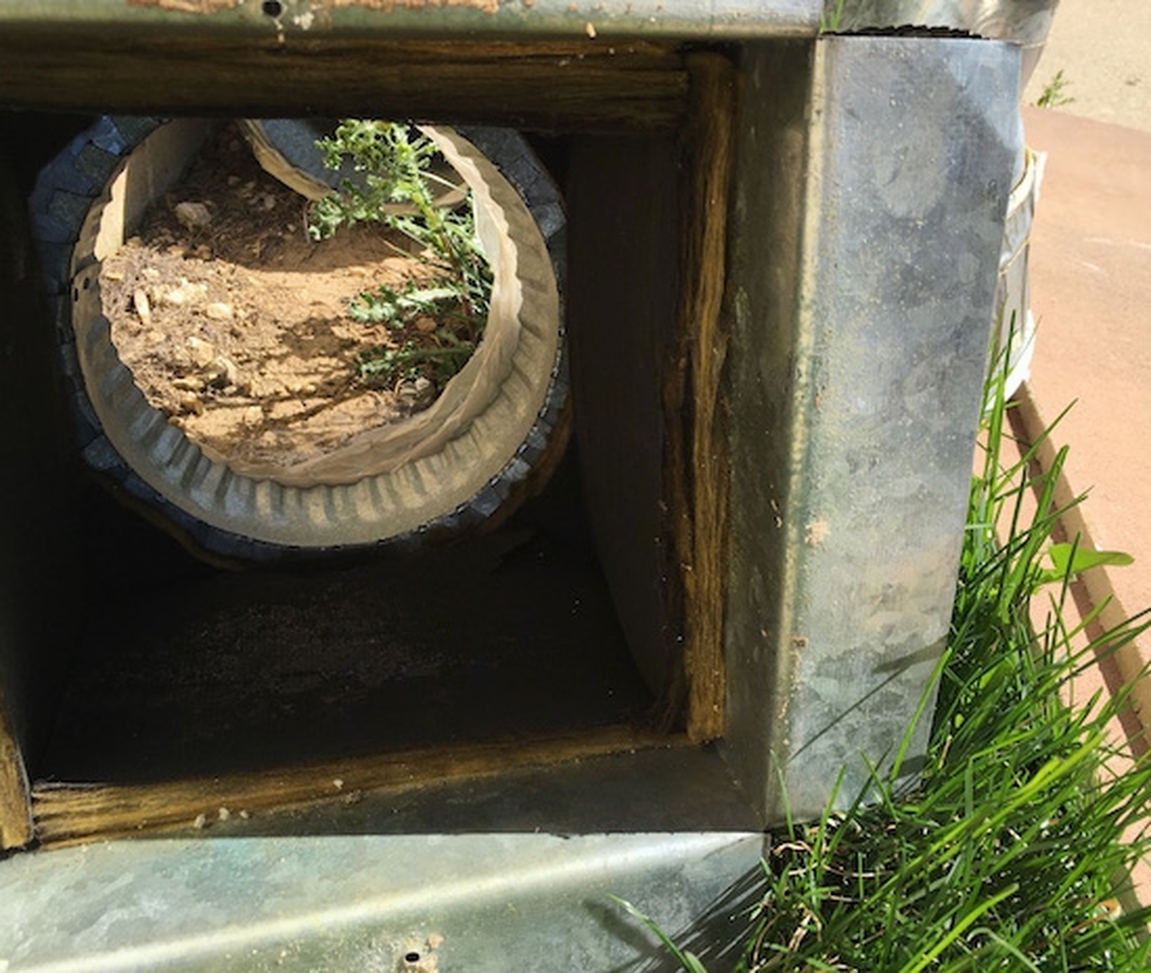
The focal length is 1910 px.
Point <946, 197> sits 63.4 cm from the camera.
The range from the camera to point <407, 576> is 89.5 cm.
Out of the green weed sprout at <434, 245> and point <245, 572>, the one further from the camera is the green weed sprout at <434, 245>.
The 3D distance between the green weed sprout at <434, 245> and point <407, 576> comes to 57.5 cm.
Relative to the camera, point <1062, 275> sits at a depth of 109.4 cm.
distance from point <1062, 275> to point <245, 572> is roughly 49.8 cm
